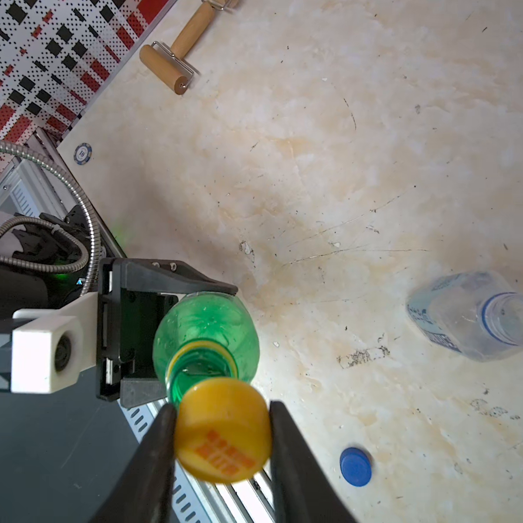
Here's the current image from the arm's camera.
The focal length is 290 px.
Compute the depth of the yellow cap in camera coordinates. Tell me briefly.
Roughly 8.1 centimeters.
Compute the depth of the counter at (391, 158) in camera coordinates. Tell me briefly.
Roughly 36.7 centimeters.
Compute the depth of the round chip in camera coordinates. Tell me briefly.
Roughly 54.8 centimeters.
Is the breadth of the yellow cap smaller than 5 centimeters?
Yes
